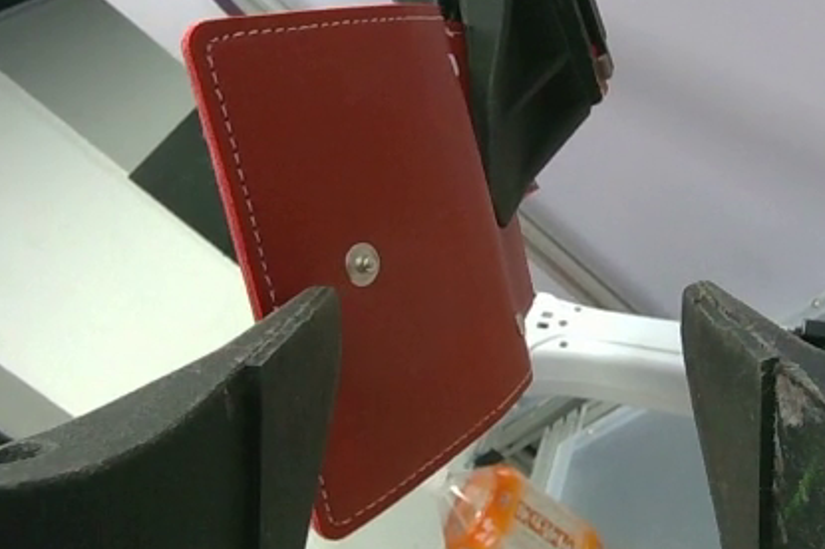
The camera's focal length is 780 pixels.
How far must the fingertips go to be at the red cover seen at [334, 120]? Give it in cm. Roughly is fine. Leave out the unit.
Answer:
5
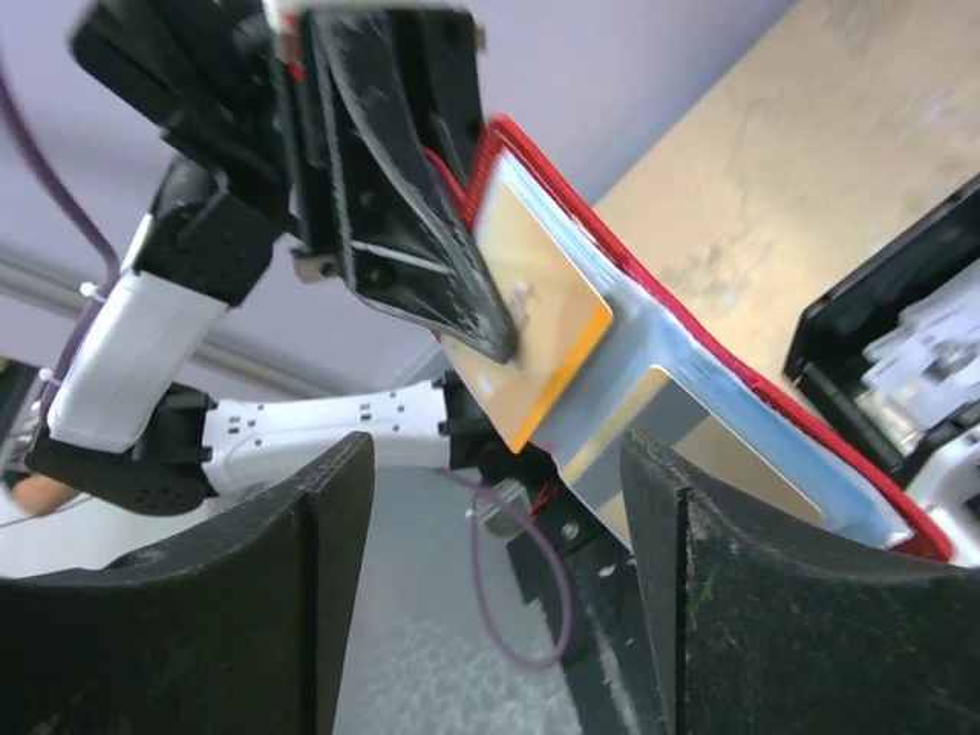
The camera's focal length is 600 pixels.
How far must the fingertips go to be at the tan credit card seen at [562, 317]? Give it in cm. Roughly is fine. Leave out the unit.
Answer:
4
